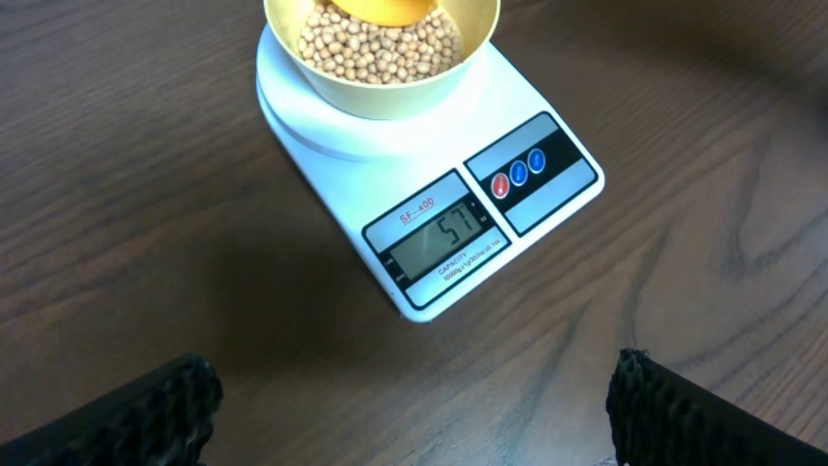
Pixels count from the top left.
Q: how far are the fingertips from the display near (449,231) (centimetres)? Leave out the unit.
Answer: 14.9
Q: how far are the fingertips from the scale near (446,185) (centimetres)? Leave out the unit.
Answer: 16.3
Q: how far are the fingertips from the bowl near (369,101) (centimetres)? Leave out the unit.
Answer: 15.0
